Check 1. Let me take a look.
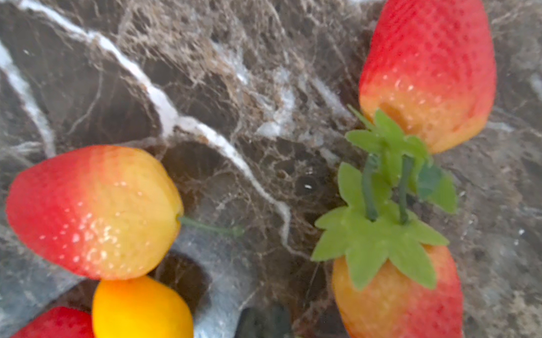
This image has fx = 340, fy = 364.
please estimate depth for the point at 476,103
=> It's 3.9 inches away.
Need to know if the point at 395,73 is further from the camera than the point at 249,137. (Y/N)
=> N.
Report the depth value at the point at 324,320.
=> The camera is 5.3 inches from the point at 324,320.
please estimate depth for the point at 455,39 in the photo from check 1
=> Depth: 3.8 inches.
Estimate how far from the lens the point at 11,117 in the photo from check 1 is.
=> 4.8 inches.
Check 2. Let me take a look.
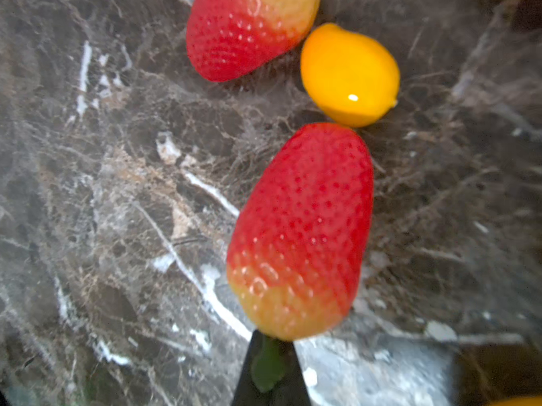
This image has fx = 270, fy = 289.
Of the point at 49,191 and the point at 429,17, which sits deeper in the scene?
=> Probably the point at 49,191.
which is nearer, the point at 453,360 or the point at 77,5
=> The closer one is the point at 453,360.
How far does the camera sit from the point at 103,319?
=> Maybe 6.6 inches.
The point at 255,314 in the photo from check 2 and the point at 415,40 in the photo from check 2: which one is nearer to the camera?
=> It's the point at 255,314 in the photo from check 2.
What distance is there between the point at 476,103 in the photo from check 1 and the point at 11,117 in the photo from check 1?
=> About 6.3 inches apart.
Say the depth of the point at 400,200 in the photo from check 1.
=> It's about 4.2 inches away.
